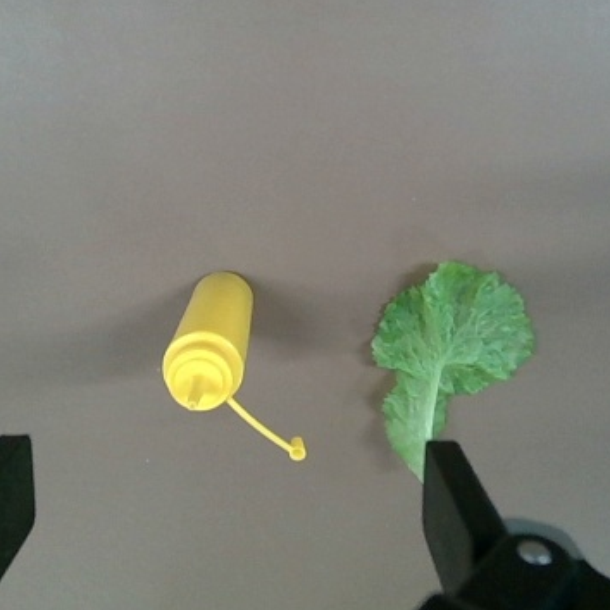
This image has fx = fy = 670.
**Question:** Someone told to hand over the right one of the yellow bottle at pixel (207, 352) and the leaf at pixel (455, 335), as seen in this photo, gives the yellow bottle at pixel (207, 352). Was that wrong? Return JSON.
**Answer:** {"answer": "yes"}

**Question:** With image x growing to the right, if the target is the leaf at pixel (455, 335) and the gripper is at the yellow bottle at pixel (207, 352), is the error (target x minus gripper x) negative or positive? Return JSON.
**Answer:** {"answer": "positive"}

